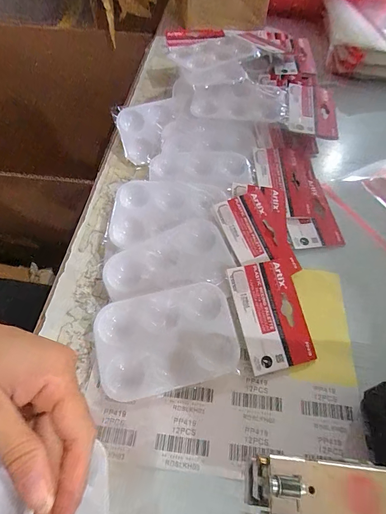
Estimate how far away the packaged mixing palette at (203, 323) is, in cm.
29.3
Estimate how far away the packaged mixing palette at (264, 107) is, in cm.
42.9
